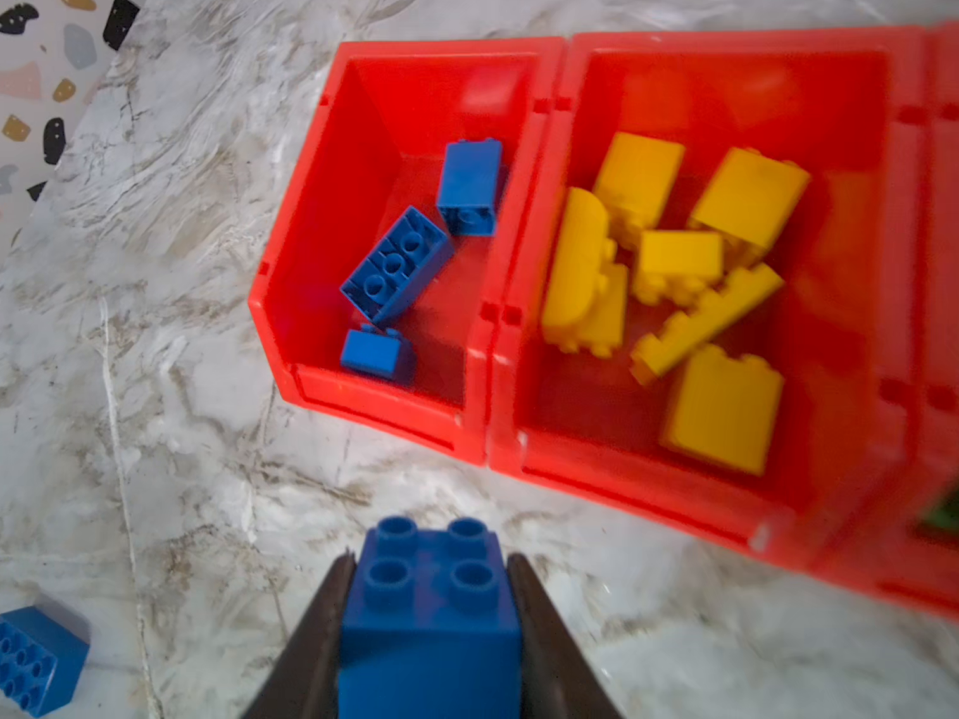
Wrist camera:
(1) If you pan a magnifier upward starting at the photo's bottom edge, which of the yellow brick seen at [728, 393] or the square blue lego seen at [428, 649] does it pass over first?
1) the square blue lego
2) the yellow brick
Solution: 1
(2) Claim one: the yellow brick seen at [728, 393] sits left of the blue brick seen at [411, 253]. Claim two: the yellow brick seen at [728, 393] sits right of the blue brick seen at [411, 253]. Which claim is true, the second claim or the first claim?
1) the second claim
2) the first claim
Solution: 1
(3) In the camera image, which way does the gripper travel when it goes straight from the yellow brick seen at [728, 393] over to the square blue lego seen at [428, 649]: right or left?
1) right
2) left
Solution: 2
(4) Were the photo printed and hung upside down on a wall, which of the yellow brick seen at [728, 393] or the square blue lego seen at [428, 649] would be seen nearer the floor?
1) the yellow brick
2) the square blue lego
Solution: 1
